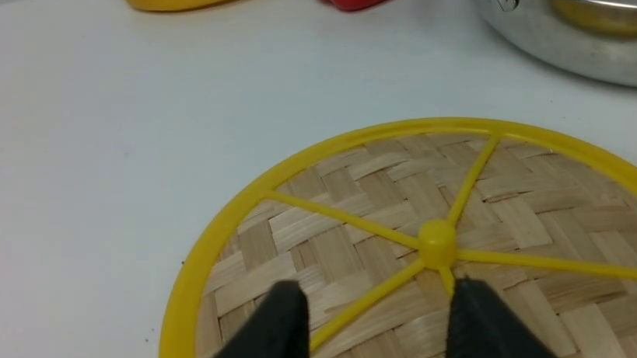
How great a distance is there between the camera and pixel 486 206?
0.29 metres

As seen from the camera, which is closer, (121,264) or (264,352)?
(264,352)

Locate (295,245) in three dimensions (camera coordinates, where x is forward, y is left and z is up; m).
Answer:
(0.298, 0.009, -0.028)

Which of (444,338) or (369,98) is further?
(369,98)

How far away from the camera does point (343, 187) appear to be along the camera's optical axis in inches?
12.68

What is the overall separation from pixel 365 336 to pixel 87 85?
267 mm

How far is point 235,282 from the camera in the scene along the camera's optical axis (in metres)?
0.29

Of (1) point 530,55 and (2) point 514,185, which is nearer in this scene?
(2) point 514,185

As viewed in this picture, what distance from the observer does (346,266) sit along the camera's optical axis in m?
0.28

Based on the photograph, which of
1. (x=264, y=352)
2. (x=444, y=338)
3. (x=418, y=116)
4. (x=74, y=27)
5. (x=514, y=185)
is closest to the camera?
(x=264, y=352)

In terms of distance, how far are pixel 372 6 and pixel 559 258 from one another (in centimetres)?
25.6

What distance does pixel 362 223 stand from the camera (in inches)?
11.67

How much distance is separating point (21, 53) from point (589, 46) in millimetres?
356

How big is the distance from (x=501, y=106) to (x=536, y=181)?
8.2 centimetres

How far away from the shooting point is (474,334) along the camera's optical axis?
9.5 cm

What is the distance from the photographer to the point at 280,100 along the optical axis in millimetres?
404

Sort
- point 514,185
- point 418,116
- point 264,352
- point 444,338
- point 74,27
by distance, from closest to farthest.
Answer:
point 264,352 → point 444,338 → point 514,185 → point 418,116 → point 74,27

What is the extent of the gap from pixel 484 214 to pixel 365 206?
5.1 cm

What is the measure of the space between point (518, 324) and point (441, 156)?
0.772 ft

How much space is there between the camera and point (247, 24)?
47.1 cm

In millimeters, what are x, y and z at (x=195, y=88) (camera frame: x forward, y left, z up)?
(422, 73, 54)

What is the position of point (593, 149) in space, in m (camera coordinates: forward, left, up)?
(0.326, -0.131, 0.014)

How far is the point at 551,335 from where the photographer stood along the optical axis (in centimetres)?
24.5
